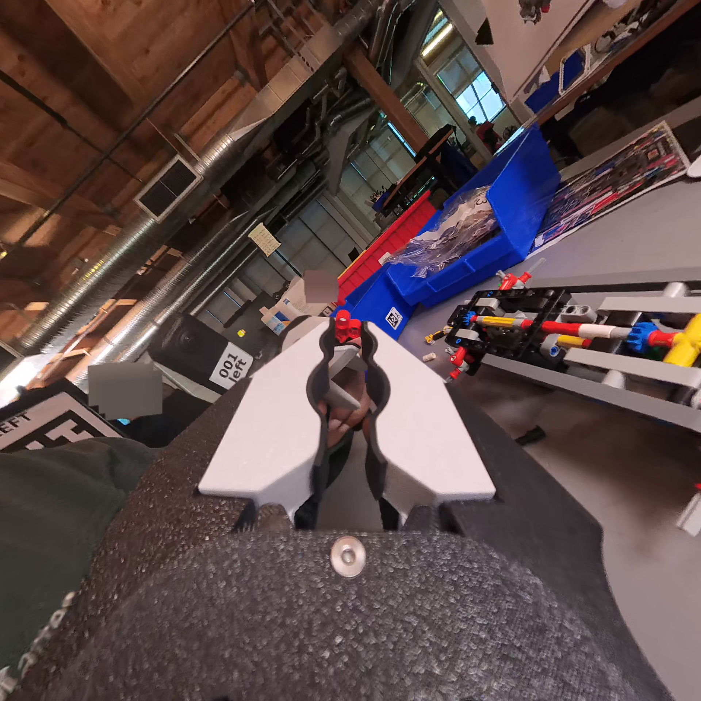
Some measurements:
Query: In three-dimensional space, how far apart are the surface at (655, 541) and the blue bin at (493, 246)?
[1] 0.18 meters
[2] 0.34 meters
Result: 2
Query: In three-dimensional space, how far apart are the surface at (221, 23) and the surface at (31, 544)?
[1] 2.37 meters
[2] 4.52 meters
Result: 2
Query: In three-dimensional space, how far apart are the surface at (356, 37) and the surface at (271, 120)?
[1] 1.04 meters
[2] 1.73 meters
Result: 2
Query: In three-dimensional space, how far apart are the surface at (594, 47) and the surface at (294, 52)?
[1] 3.32 meters
[2] 4.92 meters
[3] 7.28 meters
Result: 1
